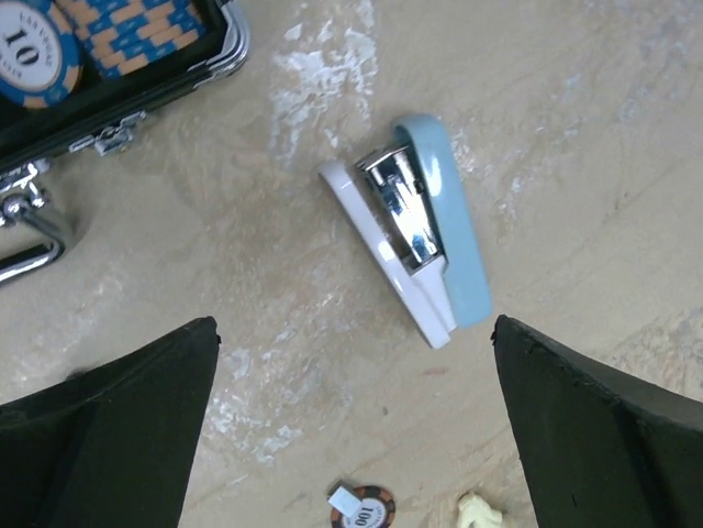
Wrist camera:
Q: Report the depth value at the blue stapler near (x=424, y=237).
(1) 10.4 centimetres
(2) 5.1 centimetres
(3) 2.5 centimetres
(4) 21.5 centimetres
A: (4)
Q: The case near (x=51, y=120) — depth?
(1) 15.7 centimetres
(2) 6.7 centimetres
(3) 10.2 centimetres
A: (1)
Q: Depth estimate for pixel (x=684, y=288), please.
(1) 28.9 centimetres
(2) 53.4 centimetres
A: (1)
